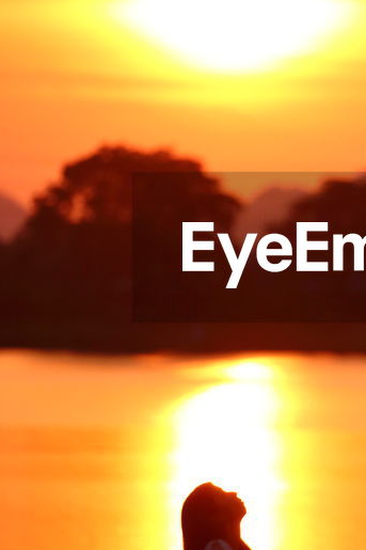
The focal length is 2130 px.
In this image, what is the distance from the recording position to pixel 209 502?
1096 cm

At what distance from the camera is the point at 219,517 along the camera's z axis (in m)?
11.0

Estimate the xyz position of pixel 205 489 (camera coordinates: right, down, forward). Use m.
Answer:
(0.12, 1.10, 10.91)

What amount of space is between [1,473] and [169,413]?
26.4 metres

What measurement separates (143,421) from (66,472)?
1983 centimetres

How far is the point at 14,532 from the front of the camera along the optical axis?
38.6 metres

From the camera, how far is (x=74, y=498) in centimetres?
4579

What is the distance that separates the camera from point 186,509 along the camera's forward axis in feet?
36.0

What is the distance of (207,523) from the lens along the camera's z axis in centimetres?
1096

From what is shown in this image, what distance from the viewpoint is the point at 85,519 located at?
135 feet

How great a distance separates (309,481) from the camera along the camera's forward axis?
5093 centimetres

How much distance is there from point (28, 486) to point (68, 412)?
2793 cm

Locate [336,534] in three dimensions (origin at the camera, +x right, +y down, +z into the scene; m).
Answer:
(2.85, 4.80, 39.36)

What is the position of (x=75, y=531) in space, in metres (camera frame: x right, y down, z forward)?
(-1.97, 4.69, 39.08)

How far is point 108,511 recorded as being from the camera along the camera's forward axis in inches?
1697
